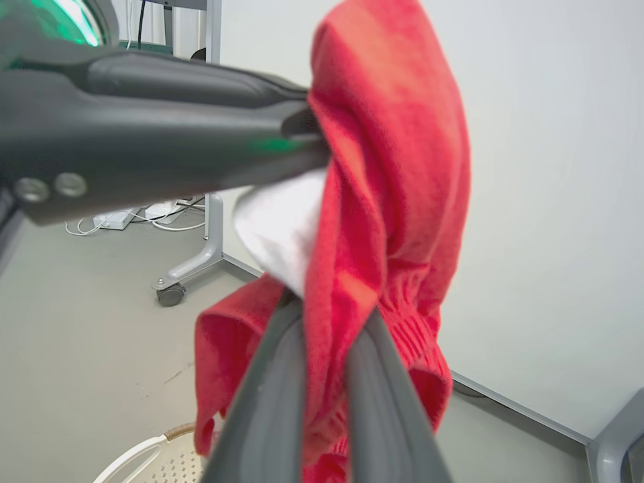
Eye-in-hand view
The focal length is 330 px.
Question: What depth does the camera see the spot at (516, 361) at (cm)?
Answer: 59.8

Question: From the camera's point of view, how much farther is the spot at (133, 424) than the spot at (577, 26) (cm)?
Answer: 16.8

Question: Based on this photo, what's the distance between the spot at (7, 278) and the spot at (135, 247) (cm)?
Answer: 30.6

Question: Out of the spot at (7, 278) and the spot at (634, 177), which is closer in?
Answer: spot at (634, 177)

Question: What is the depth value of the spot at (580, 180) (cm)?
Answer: 45.6

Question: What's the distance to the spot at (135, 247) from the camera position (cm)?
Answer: 101.5

